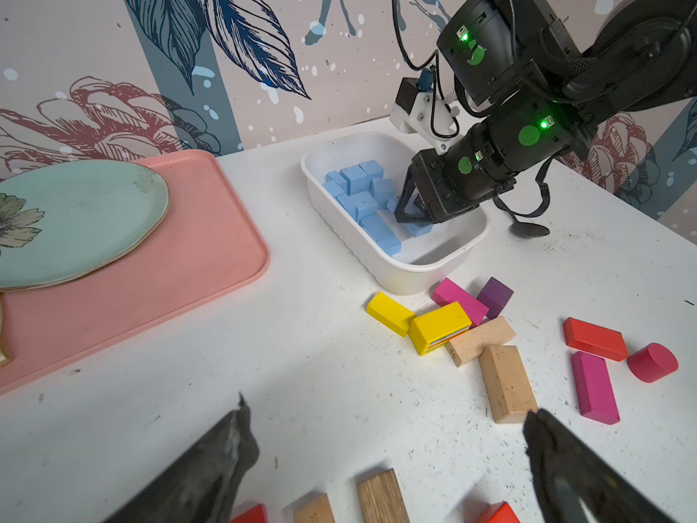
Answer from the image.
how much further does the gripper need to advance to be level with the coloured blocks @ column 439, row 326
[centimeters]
Approximately 17.2 cm
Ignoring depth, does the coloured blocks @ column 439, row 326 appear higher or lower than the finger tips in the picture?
Higher
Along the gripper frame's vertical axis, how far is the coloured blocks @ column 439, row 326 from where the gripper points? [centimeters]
10.6 cm down
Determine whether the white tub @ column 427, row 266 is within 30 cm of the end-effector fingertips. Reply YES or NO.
YES
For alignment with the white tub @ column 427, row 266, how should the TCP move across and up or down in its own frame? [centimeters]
4.2 cm right / 5.5 cm down
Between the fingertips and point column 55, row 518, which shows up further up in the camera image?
The fingertips
